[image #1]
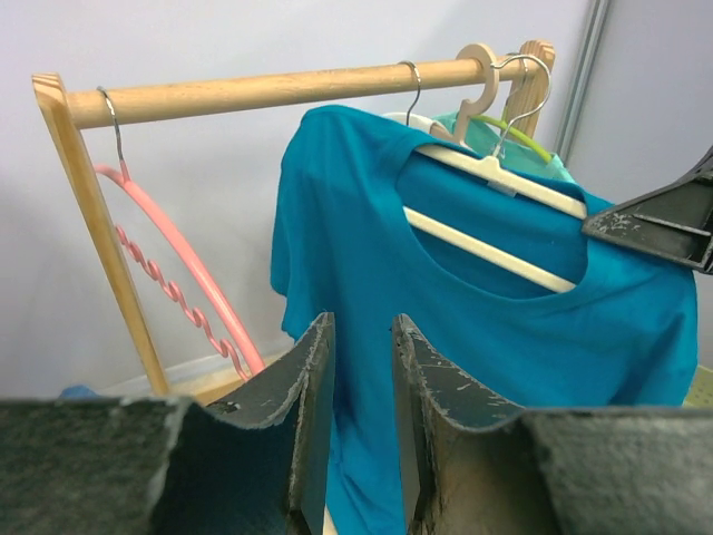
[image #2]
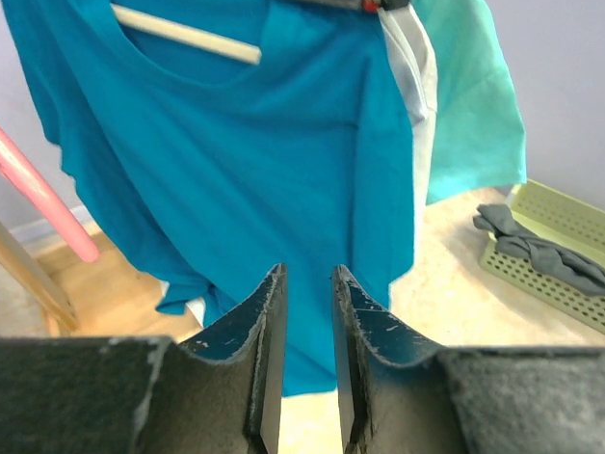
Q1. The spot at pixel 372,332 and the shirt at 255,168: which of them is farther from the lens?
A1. shirt at 255,168

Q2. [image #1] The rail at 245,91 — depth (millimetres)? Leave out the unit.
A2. 380

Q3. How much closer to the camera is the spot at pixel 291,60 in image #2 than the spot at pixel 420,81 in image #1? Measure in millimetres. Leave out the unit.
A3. 197

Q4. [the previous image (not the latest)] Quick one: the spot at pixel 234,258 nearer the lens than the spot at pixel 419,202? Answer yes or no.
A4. No.

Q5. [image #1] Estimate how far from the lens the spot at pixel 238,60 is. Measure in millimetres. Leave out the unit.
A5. 640

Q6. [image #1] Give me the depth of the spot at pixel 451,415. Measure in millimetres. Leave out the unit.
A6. 68

